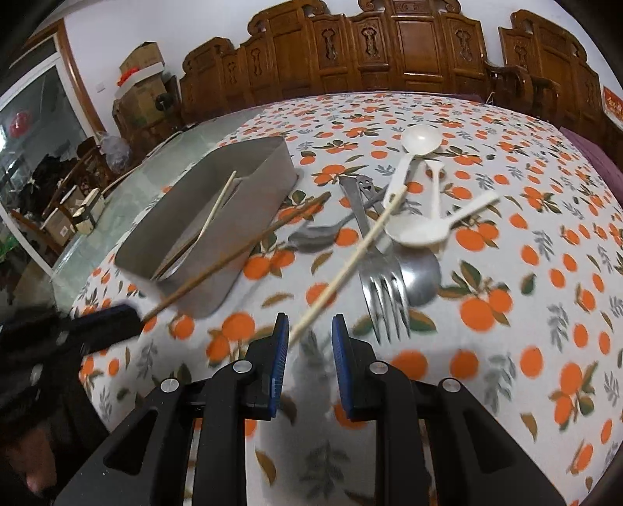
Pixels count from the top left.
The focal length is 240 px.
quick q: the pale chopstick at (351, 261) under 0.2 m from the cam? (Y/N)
Y.
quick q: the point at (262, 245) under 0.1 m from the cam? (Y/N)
N.
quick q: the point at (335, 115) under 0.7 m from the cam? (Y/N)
Y.
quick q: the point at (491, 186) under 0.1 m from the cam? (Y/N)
N.
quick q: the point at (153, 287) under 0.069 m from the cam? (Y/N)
N.
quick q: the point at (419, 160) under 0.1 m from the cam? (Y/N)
N.
